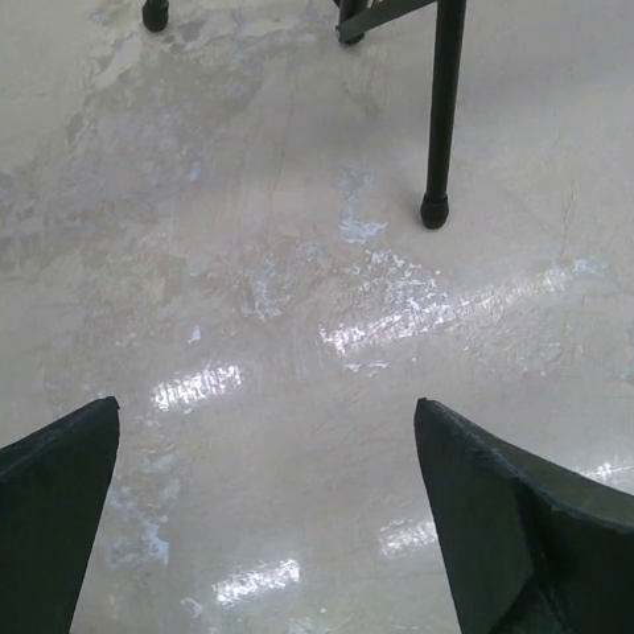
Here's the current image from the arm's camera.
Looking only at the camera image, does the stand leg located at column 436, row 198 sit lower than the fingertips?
No
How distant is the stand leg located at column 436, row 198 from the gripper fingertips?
Approximately 23.4 centimetres
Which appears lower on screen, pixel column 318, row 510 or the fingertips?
Pixel column 318, row 510
